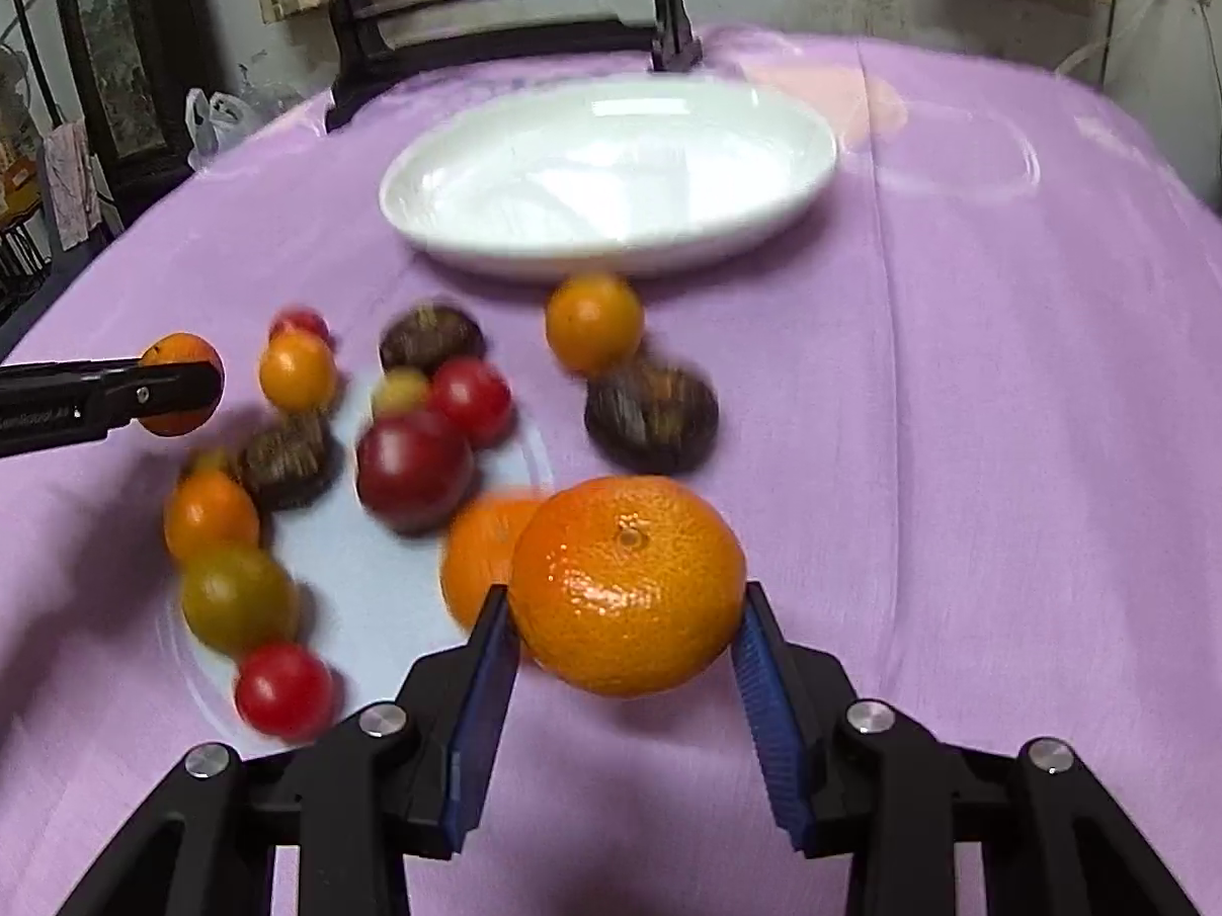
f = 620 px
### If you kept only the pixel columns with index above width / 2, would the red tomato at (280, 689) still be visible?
No

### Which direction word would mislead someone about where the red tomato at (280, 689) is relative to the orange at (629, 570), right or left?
Right

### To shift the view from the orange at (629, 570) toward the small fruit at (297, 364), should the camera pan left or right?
Left

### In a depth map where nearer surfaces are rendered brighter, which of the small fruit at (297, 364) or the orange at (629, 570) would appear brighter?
The orange

